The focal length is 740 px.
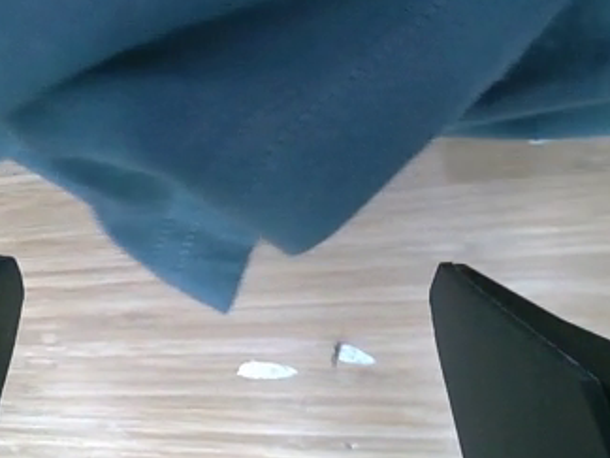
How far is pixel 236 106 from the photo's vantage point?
154mm

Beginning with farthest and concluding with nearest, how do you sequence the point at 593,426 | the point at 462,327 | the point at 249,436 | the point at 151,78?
the point at 249,436 → the point at 151,78 → the point at 462,327 → the point at 593,426

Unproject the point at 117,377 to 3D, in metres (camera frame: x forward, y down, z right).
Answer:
(0.238, 0.048, -0.061)

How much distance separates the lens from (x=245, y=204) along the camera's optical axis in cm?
16.4

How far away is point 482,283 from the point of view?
0.131 meters

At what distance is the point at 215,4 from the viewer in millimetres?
150

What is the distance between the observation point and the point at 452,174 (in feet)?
0.565

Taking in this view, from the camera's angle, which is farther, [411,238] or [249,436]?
[249,436]

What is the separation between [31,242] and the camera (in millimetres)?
213

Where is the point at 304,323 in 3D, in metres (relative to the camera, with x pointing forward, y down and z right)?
(0.207, 0.026, -0.001)

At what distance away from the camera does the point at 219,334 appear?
217 millimetres

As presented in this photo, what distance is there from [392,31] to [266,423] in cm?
13.7

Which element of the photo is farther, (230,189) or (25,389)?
(25,389)

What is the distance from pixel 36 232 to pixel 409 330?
0.109 m

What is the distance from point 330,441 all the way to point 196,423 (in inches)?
1.73

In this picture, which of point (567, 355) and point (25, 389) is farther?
point (25, 389)

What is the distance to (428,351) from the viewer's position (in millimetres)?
203

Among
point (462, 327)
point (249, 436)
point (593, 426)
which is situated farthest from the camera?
point (249, 436)

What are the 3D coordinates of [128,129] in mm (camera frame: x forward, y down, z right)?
(159, -22, -39)

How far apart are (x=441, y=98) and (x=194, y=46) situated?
0.053 meters

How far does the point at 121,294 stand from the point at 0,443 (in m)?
0.104

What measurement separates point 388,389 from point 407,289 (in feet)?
0.120

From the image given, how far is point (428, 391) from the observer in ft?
0.693
